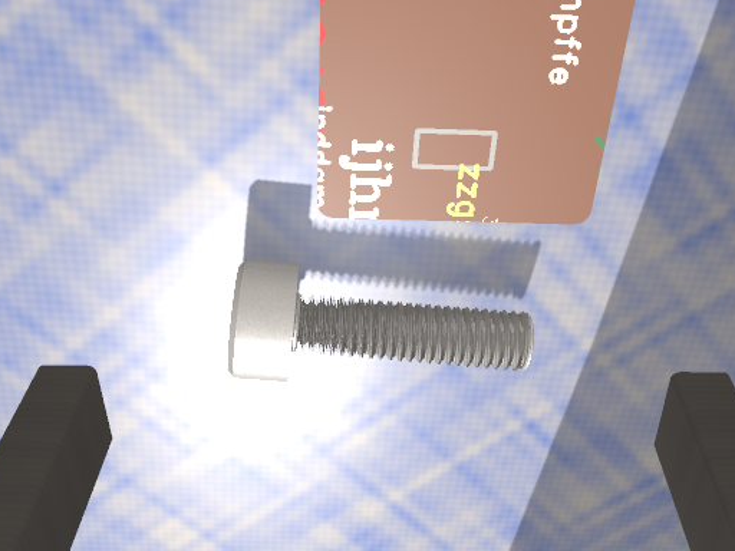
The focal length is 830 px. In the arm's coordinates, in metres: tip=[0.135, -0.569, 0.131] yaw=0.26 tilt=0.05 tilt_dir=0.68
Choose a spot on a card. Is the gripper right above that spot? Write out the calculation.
Card: at (474, 35)
Going straight down, the gripper lands at: (372, 192)
Offset right in the image ≈ 0.018 m
Offset up in the image ≈ 0.032 m
Image right, in the arm's axes = (cos(yaw), sin(yaw)) = (cos(0.26), sin(0.26)) = (0.966, 0.257)
Image up, in the arm's axes = (-sin(yaw), cos(yaw)) = (-0.257, 0.966)
Move = offset right × image right + offset up × image up = 0.018 × (0.966, 0.257) + 0.032 × (-0.257, 0.966) = (0.009, 0.036) m
New position = tip + move = (0.135, -0.569) + (0.009, 0.036) = (0.144, -0.533) m
Length of the move = √(0.009² + 0.036²) = 0.037 m
Lined up (within 0.02 m)? 0.037 ≥ 0.02, so no
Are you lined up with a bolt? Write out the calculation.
Bolt: at (361, 327)
Going straight down, the gripper lands at: (372, 192)
Offset right in the image ≈ -0.002 m
Offset up in the image ≈ -0.021 m
Image right, in the arm's axes = (cos(yaw), sin(yaw)) = (cos(0.26), sin(0.26)) = (0.966, 0.257)
Image up, in the arm's axes = (-sin(yaw), cos(yaw)) = (-0.257, 0.966)
Move = offset right × image right + offset up × image up = -0.002 × (0.966, 0.257) + (-0.021) × (-0.257, 0.966) = (0.003, -0.021) m
New position = tip + move = (0.135, -0.569) + (0.003, -0.021) = (0.138, -0.590) m
Length of the move = √(0.003² + (-0.021)²) = 0.021 m
Lined up (within 0.02 m)? 0.021 ≥ 0.02, so no
